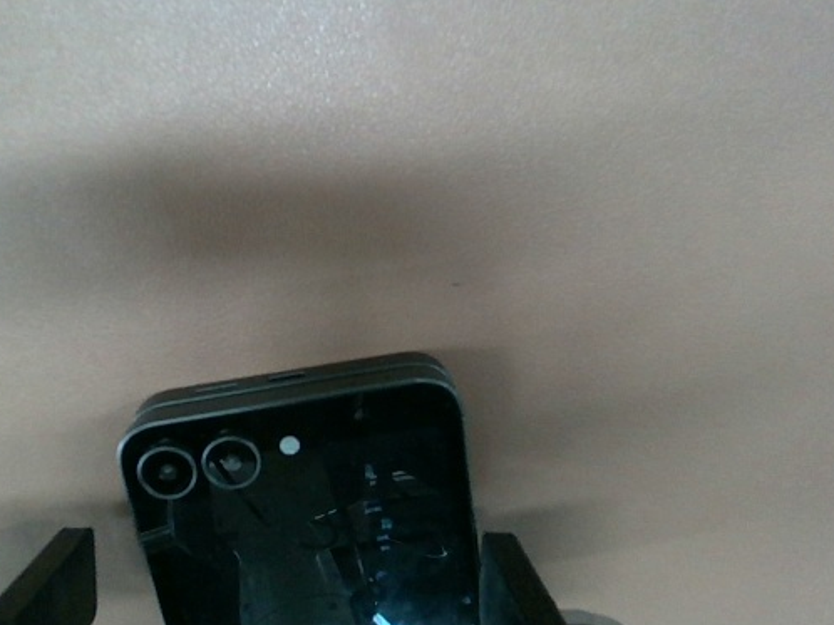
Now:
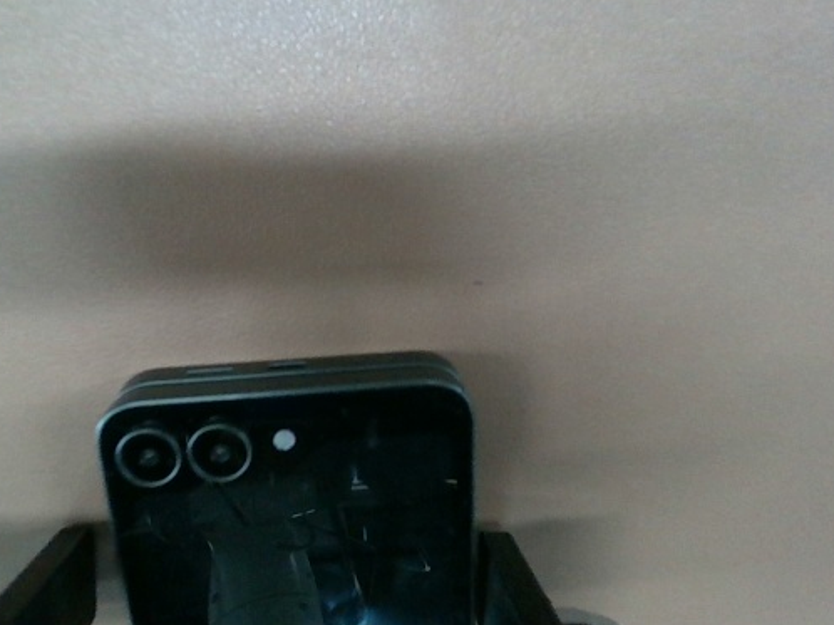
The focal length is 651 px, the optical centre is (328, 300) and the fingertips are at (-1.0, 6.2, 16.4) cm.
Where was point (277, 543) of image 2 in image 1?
[300, 543]
